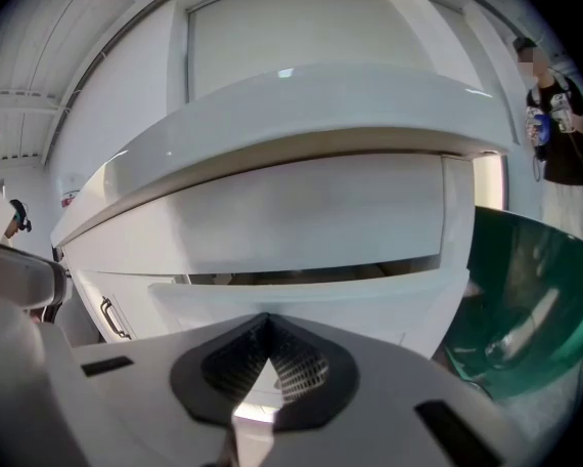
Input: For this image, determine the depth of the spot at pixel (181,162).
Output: Approx. 7.6 cm.
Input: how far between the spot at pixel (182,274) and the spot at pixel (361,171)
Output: Approx. 21.0 cm.
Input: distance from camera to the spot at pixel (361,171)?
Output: Approx. 10.8 cm.
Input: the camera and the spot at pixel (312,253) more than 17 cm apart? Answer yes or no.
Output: No.
